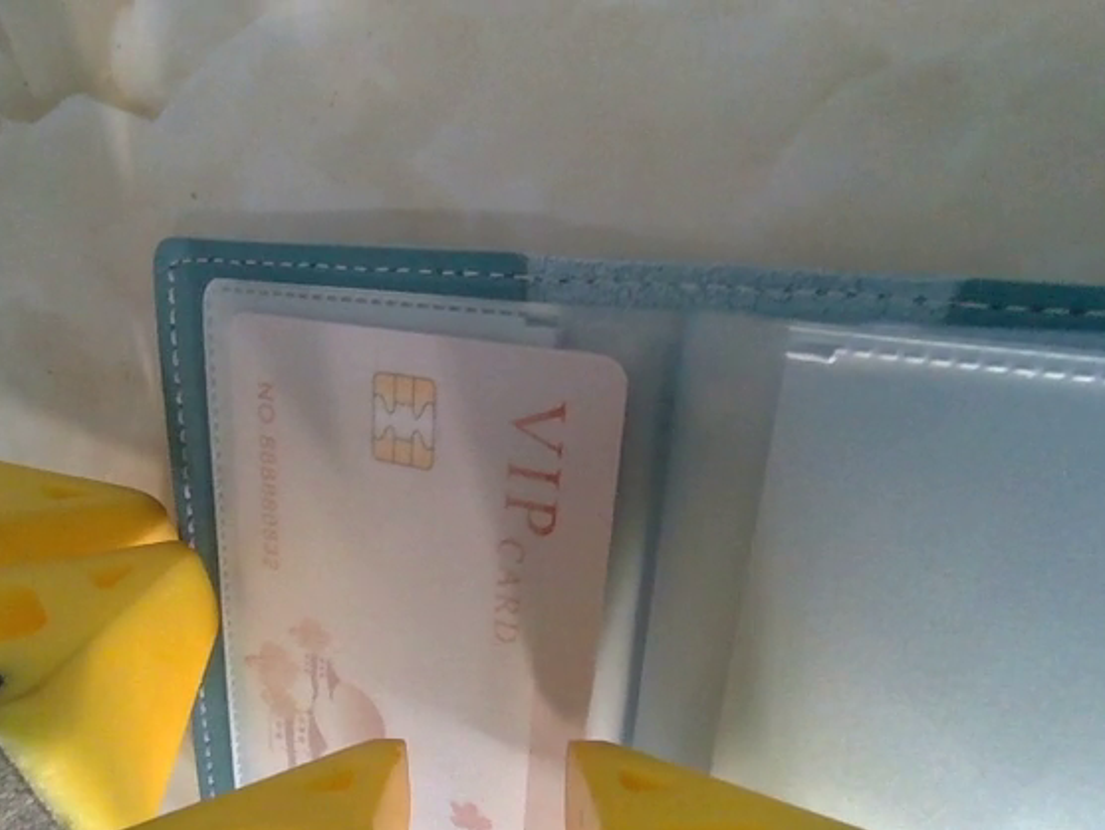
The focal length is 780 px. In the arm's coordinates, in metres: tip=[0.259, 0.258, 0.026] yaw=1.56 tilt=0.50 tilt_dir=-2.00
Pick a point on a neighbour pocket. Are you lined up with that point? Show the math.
Neighbour pocket: pixel (933, 636)
Where the gripper would land: (534, 724)
Offset right in the picture: about 0.045 m
Offset up in the picture: about 0.020 m
Picture right, in the arm's axes = (cos(yaw), sin(yaw)) = (cos(1.56), sin(1.56)) = (0.011, 1.000)
Picture up, in the arm's axes = (-sin(yaw), cos(yaw)) = (-1.000, 0.011)
Move = offset right * picture right + offset up * picture up = 0.045 * (0.011, 1.000) + 0.020 * (-1.000, 0.011) = (-0.020, 0.045) m
Target = tip + move = (0.259, 0.258) + (-0.020, 0.045) = (0.239, 0.303) m
Distance to move = sqrt((-0.020)^2 + 0.045^2) = 0.049 m
Lined up (within 0.02 m)? 0.049 >= 0.02, so no
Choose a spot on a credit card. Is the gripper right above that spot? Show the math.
Credit card: pixel (445, 556)
Where the gripper would land: (534, 724)
Offset right in the picture: about -0.013 m
Offset up in the picture: about 0.022 m
Picture right, in the arm's axes = (cos(yaw), sin(yaw)) = (cos(1.56), sin(1.56)) = (0.011, 1.000)
Picture up, in the arm's axes = (-sin(yaw), cos(yaw)) = (-1.000, 0.011)
Move = offset right * picture right + offset up * picture up = -0.013 * (0.011, 1.000) + 0.022 * (-1.000, 0.011) = (-0.022, -0.013) m
Target = tip + move = (0.259, 0.258) + (-0.022, -0.013) = (0.237, 0.245) m
Distance to move = sqrt((-0.022)^2 + (-0.013)^2) = 0.026 m
Lined up (within 0.02 m)? 0.026 >= 0.02, so no
